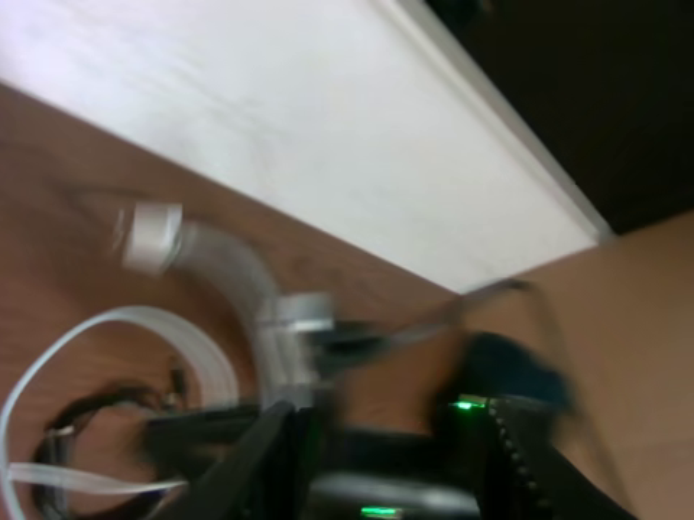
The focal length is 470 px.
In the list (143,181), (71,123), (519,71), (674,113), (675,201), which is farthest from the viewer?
(675,201)

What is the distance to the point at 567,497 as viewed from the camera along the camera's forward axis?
0.06 meters

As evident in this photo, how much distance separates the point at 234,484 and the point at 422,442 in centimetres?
21.1

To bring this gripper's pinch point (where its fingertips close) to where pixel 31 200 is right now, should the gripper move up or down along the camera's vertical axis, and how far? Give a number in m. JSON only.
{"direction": "up", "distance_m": 0.097}

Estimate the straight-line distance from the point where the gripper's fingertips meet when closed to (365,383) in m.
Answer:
0.73

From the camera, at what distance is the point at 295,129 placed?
24.85 inches

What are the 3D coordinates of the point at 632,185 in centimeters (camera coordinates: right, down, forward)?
(61.6, -16.1, 95.3)

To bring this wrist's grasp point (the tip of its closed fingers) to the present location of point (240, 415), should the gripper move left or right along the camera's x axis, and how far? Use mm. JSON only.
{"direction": "left", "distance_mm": 65}

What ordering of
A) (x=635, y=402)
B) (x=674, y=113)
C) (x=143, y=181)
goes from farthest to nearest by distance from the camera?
(x=635, y=402)
(x=674, y=113)
(x=143, y=181)

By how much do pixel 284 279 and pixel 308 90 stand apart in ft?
0.98

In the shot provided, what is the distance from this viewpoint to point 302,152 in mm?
673

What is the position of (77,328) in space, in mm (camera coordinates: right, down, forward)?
(-275, 71, 509)

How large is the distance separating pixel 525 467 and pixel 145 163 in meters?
0.66

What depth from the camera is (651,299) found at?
0.89m

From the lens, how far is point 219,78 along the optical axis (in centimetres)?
55.2

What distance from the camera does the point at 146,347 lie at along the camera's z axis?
0.55 meters

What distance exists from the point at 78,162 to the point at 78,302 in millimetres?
171

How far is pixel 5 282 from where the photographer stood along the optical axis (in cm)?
47.9

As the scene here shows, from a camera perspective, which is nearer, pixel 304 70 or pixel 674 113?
pixel 304 70

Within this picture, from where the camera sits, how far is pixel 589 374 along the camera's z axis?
0.93m

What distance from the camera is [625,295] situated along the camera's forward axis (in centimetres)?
92.7

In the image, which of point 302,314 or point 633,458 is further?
point 633,458

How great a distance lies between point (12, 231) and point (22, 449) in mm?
209

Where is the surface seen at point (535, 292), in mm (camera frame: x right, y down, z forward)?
(439, 76, 1055)

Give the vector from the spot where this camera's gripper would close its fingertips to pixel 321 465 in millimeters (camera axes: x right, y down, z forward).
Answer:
(-22, 78, 161)

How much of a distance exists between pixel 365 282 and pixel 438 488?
0.66m

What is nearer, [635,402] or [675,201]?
[635,402]
